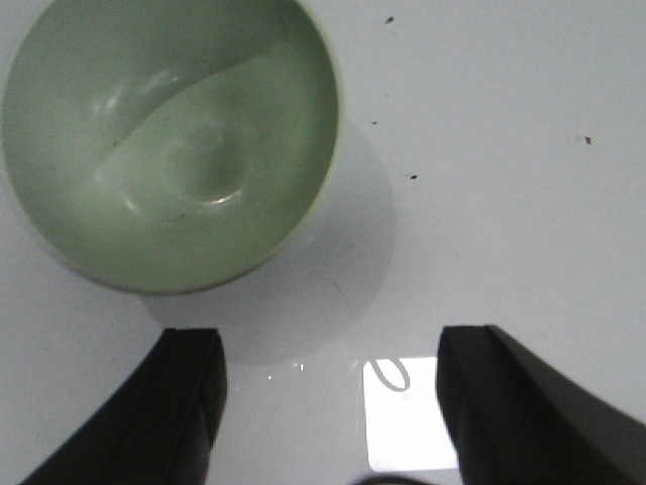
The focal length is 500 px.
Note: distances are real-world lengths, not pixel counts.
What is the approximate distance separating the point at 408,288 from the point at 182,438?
0.605 ft

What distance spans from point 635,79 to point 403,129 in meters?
0.124

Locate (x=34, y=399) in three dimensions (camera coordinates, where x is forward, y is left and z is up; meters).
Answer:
(0.248, 0.141, -0.083)

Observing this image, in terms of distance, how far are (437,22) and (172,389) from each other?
0.239 meters

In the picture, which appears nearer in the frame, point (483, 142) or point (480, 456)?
point (480, 456)

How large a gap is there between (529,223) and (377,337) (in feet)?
0.319

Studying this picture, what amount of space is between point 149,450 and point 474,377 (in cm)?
5.8

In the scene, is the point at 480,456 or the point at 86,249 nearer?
the point at 480,456

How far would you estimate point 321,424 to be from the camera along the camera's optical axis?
0.813 ft

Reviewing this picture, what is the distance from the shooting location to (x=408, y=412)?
247 mm

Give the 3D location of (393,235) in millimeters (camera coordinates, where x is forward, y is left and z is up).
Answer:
(254, -38, -3)

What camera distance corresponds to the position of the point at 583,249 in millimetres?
254

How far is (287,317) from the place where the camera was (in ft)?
0.825

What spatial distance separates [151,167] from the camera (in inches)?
10.13

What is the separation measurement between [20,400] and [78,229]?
100 mm

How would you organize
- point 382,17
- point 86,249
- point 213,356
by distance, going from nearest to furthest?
1. point 213,356
2. point 86,249
3. point 382,17

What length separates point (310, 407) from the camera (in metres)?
0.248

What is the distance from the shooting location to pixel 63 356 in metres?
0.249

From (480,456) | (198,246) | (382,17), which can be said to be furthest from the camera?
(382,17)

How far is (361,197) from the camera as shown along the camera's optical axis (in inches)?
10.08

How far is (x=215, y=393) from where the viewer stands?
0.103m

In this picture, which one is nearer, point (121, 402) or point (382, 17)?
point (121, 402)

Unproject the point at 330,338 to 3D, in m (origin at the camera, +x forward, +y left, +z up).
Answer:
(0.251, -0.005, -0.054)
